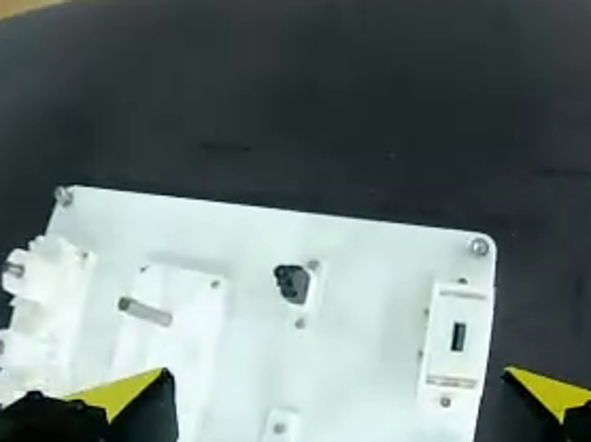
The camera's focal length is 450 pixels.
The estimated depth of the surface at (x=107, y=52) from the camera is 367 millimeters.
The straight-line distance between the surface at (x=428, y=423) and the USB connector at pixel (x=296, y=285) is 92 millimeters.
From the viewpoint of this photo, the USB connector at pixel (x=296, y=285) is 200 millimeters away.
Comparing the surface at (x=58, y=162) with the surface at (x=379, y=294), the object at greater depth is the surface at (x=58, y=162).
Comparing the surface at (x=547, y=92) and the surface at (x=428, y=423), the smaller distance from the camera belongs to the surface at (x=428, y=423).
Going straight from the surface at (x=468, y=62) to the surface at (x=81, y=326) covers 305 millimeters.
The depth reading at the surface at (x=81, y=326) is 259 millimeters.
